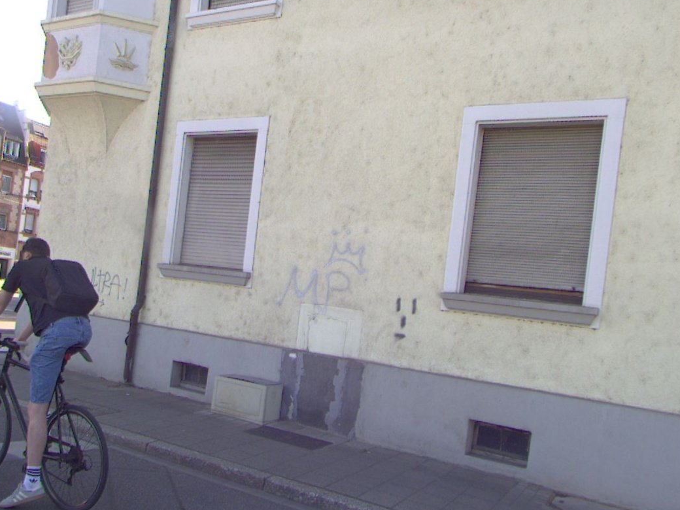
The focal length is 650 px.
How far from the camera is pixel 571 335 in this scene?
636cm

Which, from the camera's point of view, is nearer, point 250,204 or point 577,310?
point 577,310

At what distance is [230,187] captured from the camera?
8621 millimetres

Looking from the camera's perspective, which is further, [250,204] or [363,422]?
[250,204]

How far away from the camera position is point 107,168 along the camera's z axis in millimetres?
9462

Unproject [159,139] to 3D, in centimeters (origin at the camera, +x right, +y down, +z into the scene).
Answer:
(-251, -153, 891)

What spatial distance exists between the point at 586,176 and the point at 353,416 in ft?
11.1

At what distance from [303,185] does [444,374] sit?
2.75 meters

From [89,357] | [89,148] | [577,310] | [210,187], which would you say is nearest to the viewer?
[89,357]

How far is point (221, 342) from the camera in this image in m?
8.10

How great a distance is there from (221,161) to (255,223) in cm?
112

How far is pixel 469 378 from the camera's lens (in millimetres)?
6700

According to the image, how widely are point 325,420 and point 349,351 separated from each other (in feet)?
2.65

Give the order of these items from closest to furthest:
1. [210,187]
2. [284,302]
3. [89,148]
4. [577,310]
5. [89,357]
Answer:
1. [89,357]
2. [577,310]
3. [284,302]
4. [210,187]
5. [89,148]

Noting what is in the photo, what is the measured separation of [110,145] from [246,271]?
3142mm

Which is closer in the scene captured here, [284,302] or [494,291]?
[494,291]

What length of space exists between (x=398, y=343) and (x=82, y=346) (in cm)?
380

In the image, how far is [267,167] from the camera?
26.6ft

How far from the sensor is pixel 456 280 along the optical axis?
6.92 metres

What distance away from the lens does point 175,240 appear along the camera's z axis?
345 inches

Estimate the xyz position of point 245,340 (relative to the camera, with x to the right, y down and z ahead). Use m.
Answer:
(-1.20, 1.05, 8.04)

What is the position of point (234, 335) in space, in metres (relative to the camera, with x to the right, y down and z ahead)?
(-1.35, 0.98, 8.08)

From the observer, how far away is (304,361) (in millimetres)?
7542
